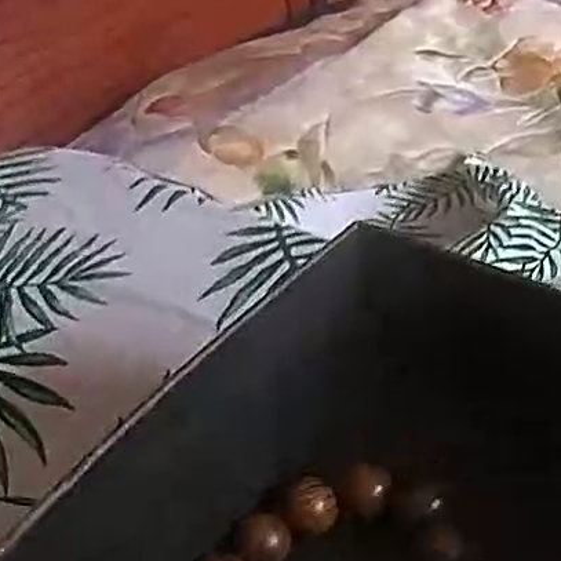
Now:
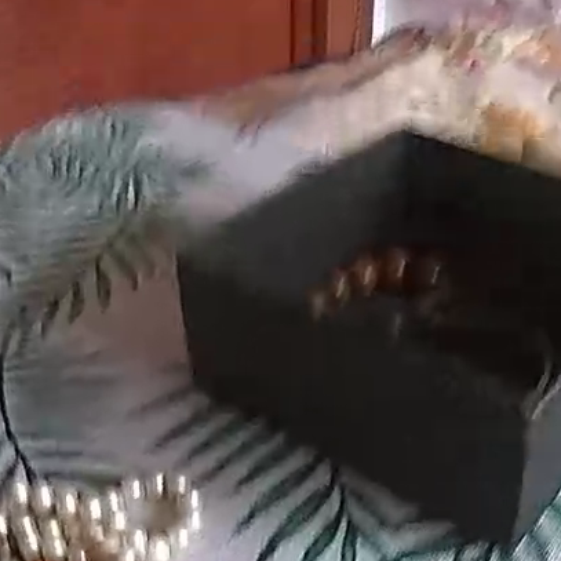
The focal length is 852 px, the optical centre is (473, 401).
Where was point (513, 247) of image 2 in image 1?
out of view
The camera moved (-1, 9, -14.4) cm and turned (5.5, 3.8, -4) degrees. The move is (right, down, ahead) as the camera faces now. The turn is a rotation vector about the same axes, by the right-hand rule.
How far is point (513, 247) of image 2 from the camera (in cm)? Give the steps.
In image 1: out of view, so can't triangulate
Depth ≈ 32.7 cm
